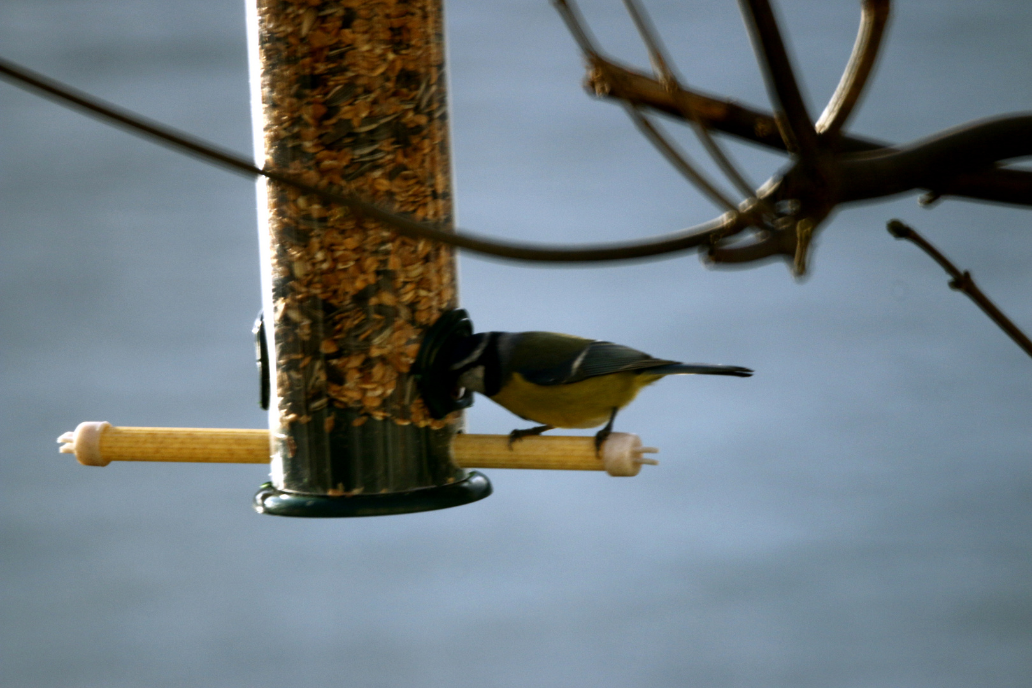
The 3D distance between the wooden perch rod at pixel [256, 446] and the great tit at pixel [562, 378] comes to 125 mm.
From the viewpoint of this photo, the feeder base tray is 652 mm away.
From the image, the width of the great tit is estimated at 38 mm.
